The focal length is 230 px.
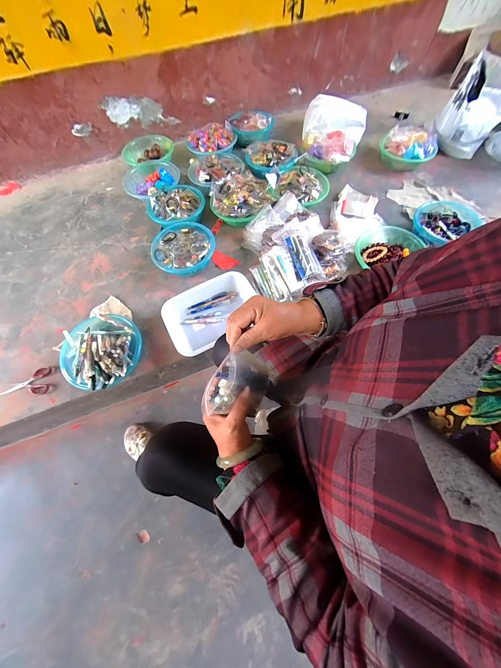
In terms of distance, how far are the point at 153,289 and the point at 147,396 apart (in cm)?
39.7

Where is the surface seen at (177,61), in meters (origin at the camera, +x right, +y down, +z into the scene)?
(-0.319, -1.192, 0.985)

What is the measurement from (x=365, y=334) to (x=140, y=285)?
80.4 centimetres

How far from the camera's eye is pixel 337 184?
1.05m

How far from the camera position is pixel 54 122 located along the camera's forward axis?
1.02 metres

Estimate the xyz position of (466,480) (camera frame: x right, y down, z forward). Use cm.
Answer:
(13.0, 8.9, 13.6)

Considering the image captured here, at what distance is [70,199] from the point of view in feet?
3.48

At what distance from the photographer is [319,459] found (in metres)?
0.26

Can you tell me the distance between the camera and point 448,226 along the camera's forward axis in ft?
2.76

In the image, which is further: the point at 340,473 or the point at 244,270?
the point at 244,270

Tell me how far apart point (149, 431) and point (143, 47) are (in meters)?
1.53

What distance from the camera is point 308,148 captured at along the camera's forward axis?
102.1cm

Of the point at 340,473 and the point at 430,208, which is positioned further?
the point at 430,208

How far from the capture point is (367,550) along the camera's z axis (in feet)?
0.63

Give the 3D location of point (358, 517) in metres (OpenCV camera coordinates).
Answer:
(0.096, 0.162, 0.199)

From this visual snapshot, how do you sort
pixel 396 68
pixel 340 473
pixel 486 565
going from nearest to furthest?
pixel 486 565, pixel 340 473, pixel 396 68

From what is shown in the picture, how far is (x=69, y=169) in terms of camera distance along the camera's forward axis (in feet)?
3.82

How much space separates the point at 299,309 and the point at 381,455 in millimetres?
196

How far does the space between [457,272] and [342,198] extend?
92.0 cm

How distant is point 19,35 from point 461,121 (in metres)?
1.80

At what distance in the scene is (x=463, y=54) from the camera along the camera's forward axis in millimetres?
1292

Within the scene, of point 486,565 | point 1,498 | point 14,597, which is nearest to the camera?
point 486,565

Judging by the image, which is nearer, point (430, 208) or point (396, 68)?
point (430, 208)
